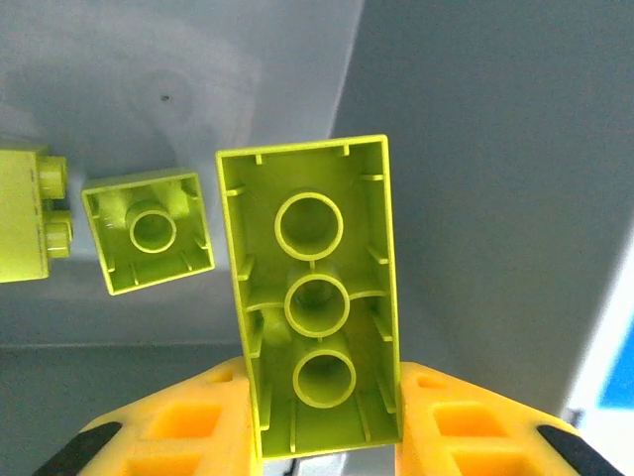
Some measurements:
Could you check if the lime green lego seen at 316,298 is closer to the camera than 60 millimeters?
no
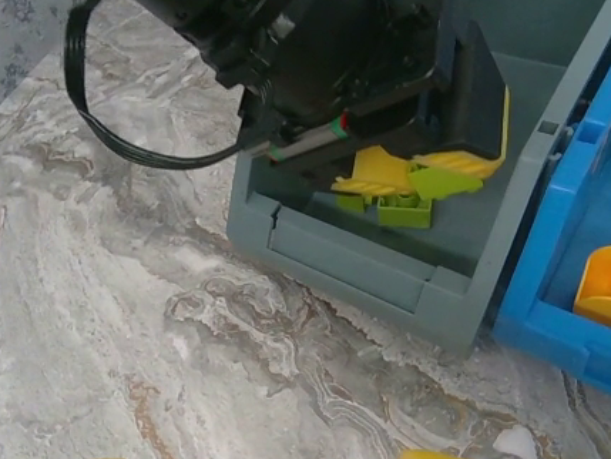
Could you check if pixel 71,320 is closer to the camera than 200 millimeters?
no
